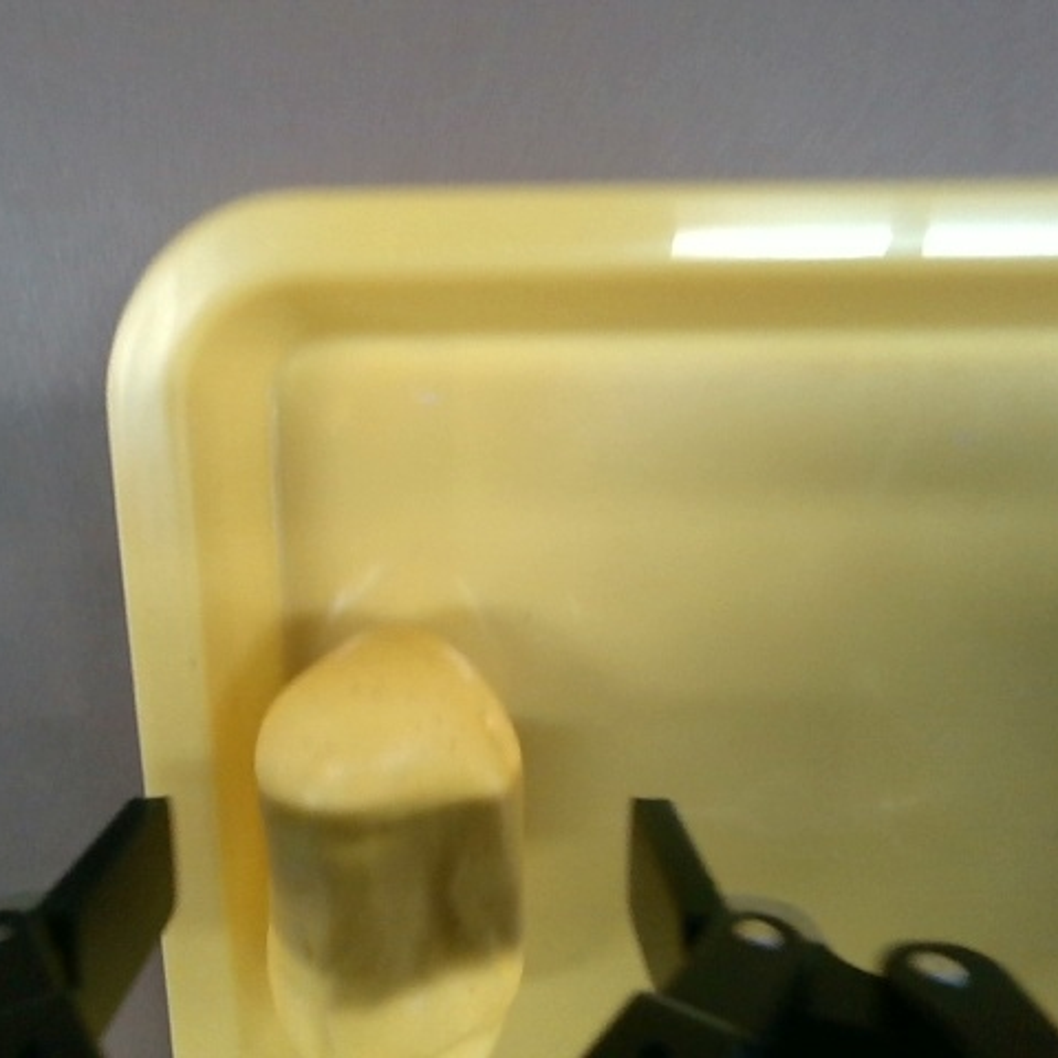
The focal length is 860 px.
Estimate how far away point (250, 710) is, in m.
0.191
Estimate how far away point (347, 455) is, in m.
0.187
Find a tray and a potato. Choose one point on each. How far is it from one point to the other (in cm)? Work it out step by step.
Tray: at (737, 554), depth ≈ 18.9 cm
Potato: at (389, 818), depth ≈ 15.4 cm
Gap across the image ≈ 8.8 cm
Depth gap = 18.9 - 15.4 = 3.5 cm
Total distance = √(gap across the image² + depth gap²) = √(8.8² + 3.5²) = 9.5 cm
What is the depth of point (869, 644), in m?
0.192
